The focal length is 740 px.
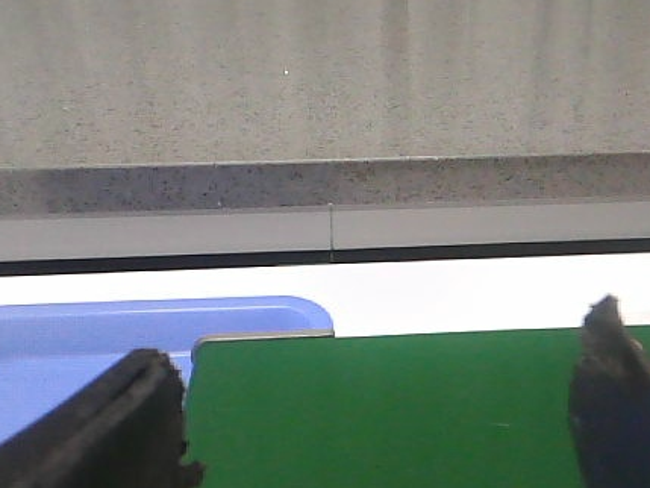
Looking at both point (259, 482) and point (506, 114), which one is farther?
point (506, 114)

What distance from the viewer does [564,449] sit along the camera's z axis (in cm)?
35.3

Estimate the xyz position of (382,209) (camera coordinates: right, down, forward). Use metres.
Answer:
(0.046, -0.027, 0.588)

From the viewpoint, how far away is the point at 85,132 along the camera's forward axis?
617mm

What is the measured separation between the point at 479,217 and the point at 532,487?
0.287 meters

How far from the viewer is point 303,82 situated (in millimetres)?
698

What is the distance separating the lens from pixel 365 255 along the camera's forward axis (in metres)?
0.617

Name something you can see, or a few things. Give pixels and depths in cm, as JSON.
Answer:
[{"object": "blue tray", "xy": [43, 366], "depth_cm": 52.4}]

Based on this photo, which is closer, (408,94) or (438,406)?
(438,406)

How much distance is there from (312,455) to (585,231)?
1.122ft

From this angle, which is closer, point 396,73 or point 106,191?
point 106,191

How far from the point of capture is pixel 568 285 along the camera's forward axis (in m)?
0.571

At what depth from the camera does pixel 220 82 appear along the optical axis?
70.5 cm

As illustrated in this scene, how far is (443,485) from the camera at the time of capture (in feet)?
1.115

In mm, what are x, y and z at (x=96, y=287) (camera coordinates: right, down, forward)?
(-178, 33, 599)

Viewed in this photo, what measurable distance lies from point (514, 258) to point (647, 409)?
53.0 cm

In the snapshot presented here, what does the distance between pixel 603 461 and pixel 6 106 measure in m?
0.661

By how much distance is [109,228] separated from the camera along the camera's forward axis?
0.601 metres
